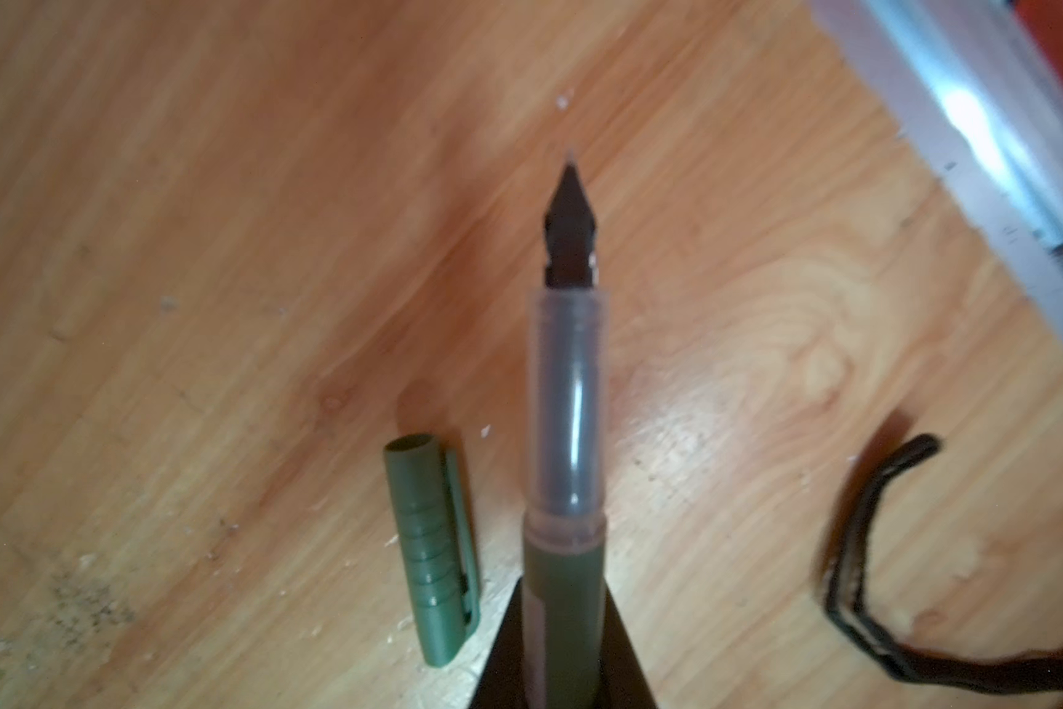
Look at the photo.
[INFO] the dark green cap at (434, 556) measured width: 2 cm.
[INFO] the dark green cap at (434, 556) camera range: 10 cm.
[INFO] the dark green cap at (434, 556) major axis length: 6 cm.
